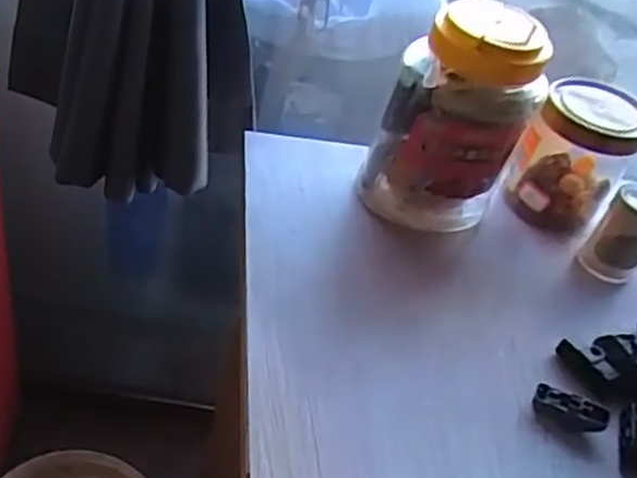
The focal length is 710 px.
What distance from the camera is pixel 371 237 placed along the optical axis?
614 mm

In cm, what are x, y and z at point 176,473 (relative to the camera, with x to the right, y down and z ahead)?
(-25.3, 41.7, 122.8)

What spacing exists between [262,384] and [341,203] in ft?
0.711

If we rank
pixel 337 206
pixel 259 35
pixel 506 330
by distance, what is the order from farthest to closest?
pixel 259 35, pixel 337 206, pixel 506 330

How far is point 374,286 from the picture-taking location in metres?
0.563

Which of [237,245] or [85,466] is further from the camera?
[237,245]

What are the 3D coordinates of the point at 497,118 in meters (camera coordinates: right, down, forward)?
(0.132, -0.090, 0.565)

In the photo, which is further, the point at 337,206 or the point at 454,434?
the point at 337,206

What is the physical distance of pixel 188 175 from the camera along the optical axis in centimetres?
69.5

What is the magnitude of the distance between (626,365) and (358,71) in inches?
27.68

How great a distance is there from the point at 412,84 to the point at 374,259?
0.458 feet

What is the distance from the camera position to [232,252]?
52.97 inches

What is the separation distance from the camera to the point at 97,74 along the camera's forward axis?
637 millimetres

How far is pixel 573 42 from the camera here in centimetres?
129.7

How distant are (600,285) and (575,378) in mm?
133

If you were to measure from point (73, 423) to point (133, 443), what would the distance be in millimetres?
113

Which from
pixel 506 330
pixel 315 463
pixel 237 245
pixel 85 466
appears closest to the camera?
pixel 315 463

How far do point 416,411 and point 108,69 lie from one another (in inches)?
15.69

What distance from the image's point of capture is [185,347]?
4.375 ft

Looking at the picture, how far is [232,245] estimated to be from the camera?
1335mm

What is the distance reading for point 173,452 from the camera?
1237 mm

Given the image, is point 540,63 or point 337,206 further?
point 337,206

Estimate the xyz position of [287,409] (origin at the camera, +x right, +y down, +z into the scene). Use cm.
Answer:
(-2.1, 11.0, 45.7)
